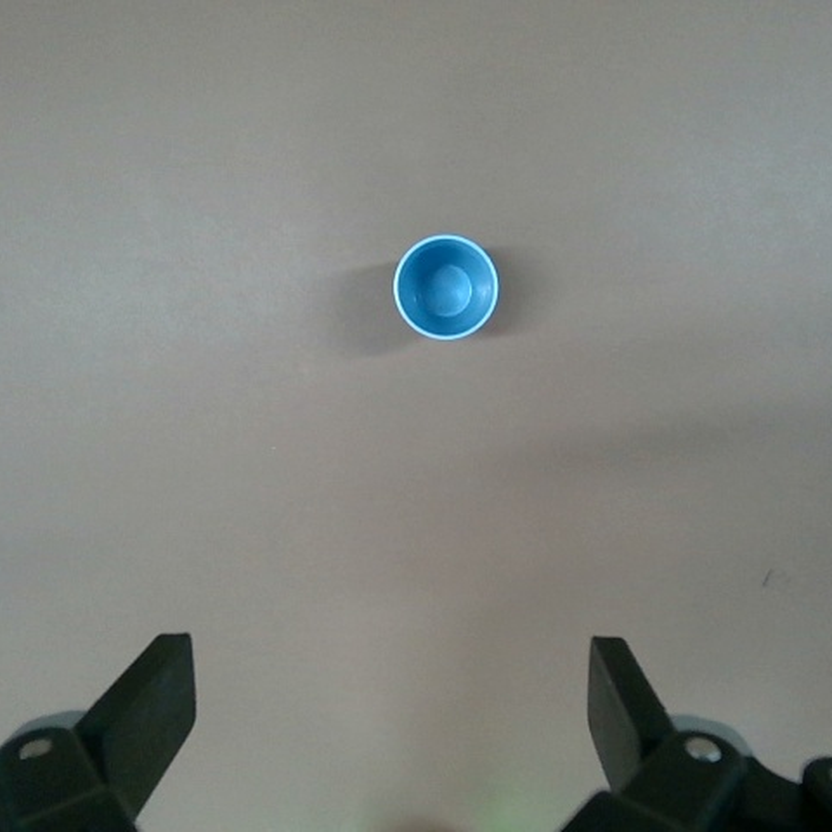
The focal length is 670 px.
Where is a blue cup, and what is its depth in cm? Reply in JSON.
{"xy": [446, 281], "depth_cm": 58.0}
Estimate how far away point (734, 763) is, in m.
0.10
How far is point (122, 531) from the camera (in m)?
0.64
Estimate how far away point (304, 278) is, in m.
0.60
